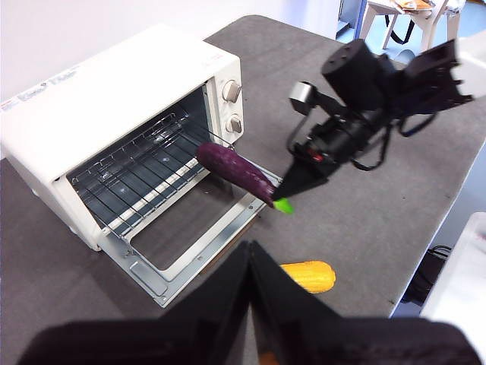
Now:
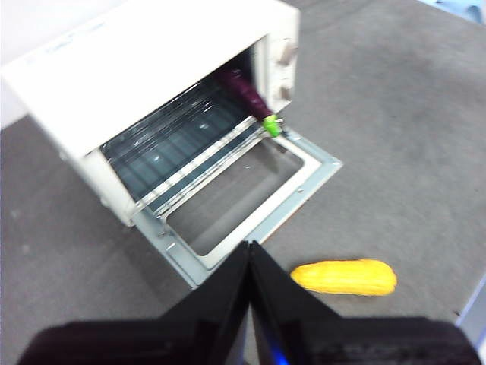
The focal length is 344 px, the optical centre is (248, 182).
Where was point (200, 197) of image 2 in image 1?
[163, 221]
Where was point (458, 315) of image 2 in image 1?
[392, 303]
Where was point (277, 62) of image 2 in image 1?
[225, 100]
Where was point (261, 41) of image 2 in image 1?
[209, 82]
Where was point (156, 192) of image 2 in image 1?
[121, 218]
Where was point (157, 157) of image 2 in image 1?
[123, 189]
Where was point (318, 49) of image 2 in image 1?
[266, 90]
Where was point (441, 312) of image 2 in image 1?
[378, 303]
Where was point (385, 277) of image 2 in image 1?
[324, 274]
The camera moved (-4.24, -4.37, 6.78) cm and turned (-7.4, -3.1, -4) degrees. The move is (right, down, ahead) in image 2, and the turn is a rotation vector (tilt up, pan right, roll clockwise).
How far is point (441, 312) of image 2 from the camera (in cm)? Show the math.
In image 1: (378, 303)
Lens distortion: small
Without the rotation = (378, 303) rotated by (7.4, 3.1, 4) degrees = (387, 266)
Disparity in x = 387 − 441 = -54 px
Pixels from centre = 387 − 248 = 139 px
Depth = (focal length × move right − pixels from centre × move ahead) / disparity = (344 × (-4.24) − 139 × 6.78) / (-54) = (-1458.56 − 942.42) / (-54) = -2400.98 / (-54) = 44.5 cm
